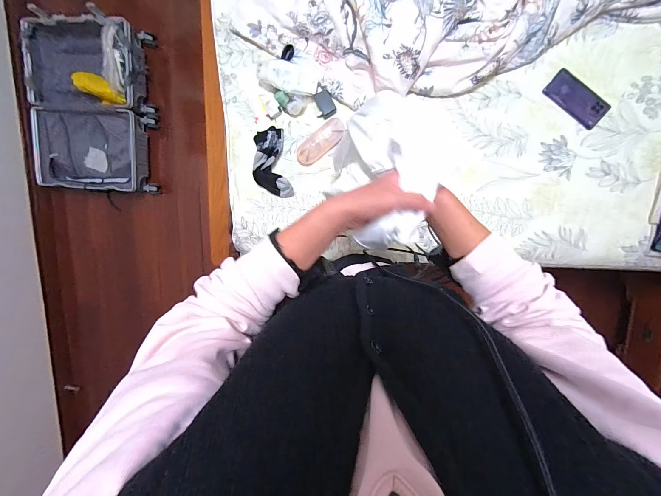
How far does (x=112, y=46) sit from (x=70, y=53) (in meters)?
0.44

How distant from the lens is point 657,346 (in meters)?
1.24

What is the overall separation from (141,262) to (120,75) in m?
0.94

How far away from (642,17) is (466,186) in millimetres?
633

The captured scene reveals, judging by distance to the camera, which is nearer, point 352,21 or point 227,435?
point 227,435

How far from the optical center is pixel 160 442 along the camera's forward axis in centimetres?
18.0

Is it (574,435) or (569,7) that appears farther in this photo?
(569,7)

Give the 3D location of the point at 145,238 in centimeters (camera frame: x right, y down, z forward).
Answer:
(-102.9, -5.1, 157.0)

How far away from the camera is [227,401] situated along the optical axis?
0.20 m

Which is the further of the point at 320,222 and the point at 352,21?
the point at 352,21

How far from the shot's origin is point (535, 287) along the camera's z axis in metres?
0.34

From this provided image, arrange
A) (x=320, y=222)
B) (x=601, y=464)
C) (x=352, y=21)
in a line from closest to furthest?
1. (x=601, y=464)
2. (x=320, y=222)
3. (x=352, y=21)

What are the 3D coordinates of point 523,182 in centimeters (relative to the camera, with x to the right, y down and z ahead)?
(55.6, -18.8, 81.4)

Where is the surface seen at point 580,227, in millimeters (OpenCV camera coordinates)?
(729, -60, 822)

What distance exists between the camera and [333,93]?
2.601ft

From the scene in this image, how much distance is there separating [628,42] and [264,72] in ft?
3.28

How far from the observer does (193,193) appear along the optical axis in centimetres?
156.6

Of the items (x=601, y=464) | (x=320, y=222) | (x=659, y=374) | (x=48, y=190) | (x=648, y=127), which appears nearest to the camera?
(x=601, y=464)

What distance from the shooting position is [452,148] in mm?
793

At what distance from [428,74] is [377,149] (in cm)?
54.7

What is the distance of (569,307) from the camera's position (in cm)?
32.8

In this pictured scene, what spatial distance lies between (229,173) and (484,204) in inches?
30.27

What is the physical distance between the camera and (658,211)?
803 millimetres
